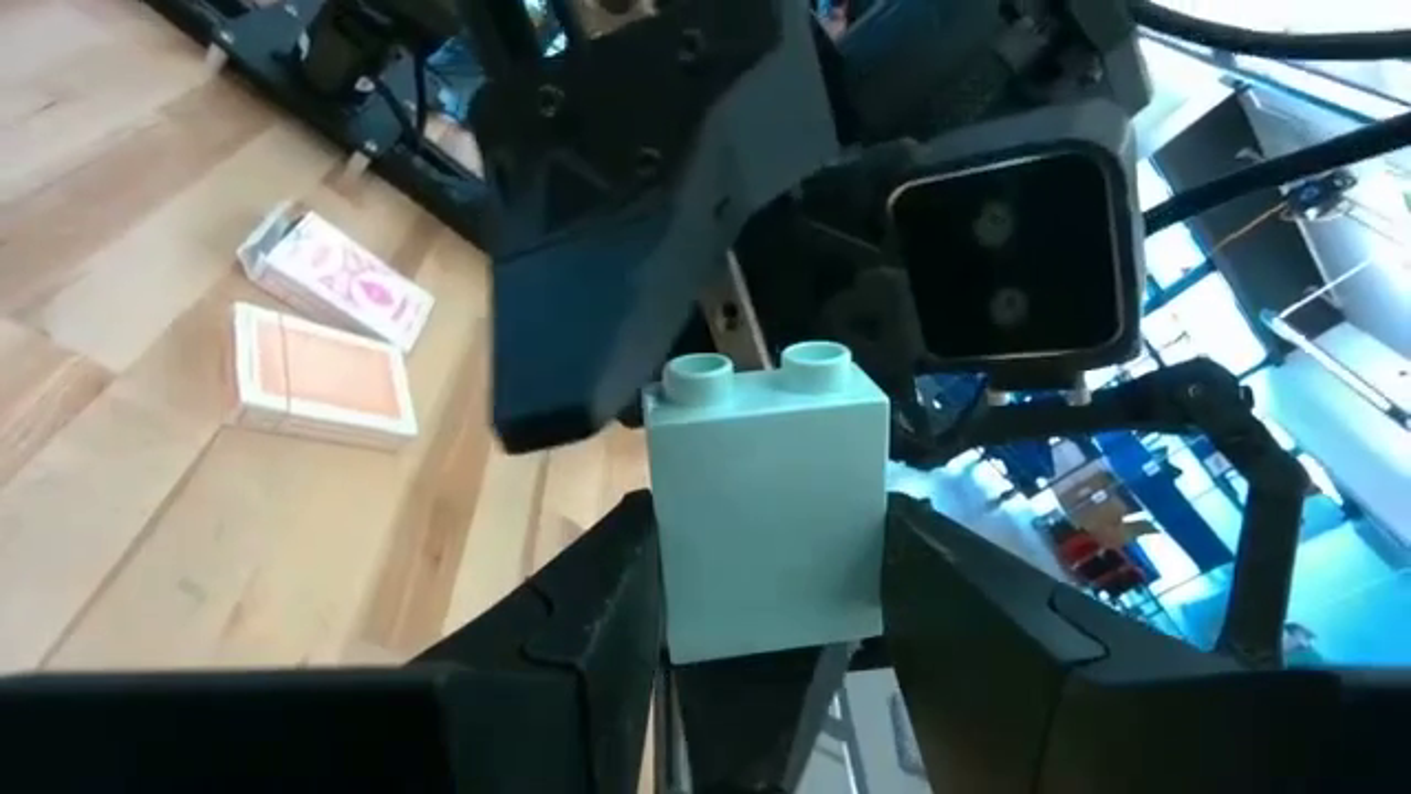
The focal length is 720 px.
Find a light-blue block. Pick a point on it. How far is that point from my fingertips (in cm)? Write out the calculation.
Where the fingertips would meet: pixel (776, 528), depth: about 11.0 cm
Light-blue block: pixel (766, 440), depth: about 9.5 cm
Ahead = object depth - fingertip depth = 9.5 - 11.0 = -1.5 cm
Right of the fingertips: about -0.3 cm
Down from the fingertips: about -1.4 cm
Straight-line distance = sqrt(ahead^2 + right^2 + down^2) = sqrt((-1.5)^2 + (-0.3)^2 + (-1.4)^2) = 2.1 cm
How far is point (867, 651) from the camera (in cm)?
17.4
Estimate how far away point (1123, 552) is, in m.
4.849
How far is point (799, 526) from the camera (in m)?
0.099
